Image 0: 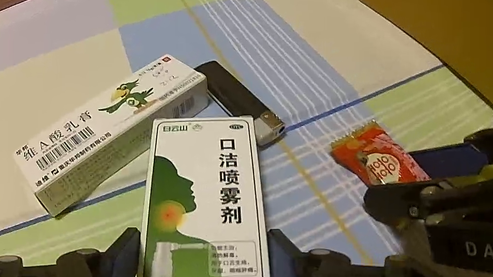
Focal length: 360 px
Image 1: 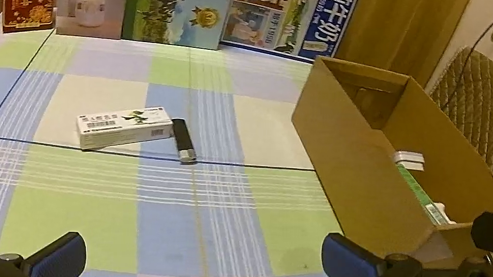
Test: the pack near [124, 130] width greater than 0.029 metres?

yes

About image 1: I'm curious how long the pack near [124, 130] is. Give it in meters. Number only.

0.128

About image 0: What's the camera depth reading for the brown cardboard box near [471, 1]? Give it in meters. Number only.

0.212

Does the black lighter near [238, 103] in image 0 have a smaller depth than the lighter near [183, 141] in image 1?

yes

